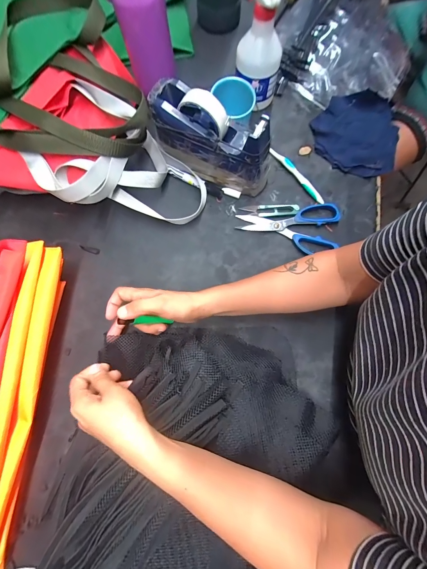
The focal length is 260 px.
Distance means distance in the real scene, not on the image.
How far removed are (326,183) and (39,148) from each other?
1.577ft

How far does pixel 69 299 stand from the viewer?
0.429 meters

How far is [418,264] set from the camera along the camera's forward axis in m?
0.222

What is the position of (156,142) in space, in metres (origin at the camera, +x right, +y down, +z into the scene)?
(-0.106, -0.264, 0.474)

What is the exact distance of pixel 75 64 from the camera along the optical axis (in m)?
0.427

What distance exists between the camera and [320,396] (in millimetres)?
380

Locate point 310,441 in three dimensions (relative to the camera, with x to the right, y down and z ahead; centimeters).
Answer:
(12.7, 20.5, 33.4)

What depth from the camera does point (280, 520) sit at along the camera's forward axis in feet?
0.783

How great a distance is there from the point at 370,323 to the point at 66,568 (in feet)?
1.440

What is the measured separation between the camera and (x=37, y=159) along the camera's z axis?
0.389 metres

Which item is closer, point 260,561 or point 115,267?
point 260,561

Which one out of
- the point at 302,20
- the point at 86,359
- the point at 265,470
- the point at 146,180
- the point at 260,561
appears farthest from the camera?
the point at 302,20

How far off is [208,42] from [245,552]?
87.4 centimetres

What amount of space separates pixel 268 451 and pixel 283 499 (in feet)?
0.239

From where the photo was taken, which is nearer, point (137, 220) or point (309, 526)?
point (309, 526)

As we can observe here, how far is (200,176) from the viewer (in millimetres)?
468

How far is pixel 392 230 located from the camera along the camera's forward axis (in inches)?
10.53

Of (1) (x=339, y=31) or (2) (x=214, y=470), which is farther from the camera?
(1) (x=339, y=31)

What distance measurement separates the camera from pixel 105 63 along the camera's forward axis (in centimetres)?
46.3

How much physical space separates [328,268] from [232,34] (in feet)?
2.046

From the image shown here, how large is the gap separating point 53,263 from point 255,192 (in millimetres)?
343

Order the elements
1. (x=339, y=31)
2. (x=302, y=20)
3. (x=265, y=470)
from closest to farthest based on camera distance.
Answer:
(x=265, y=470) → (x=339, y=31) → (x=302, y=20)

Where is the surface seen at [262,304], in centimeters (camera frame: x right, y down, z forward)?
(6.8, 2.7, 35.5)
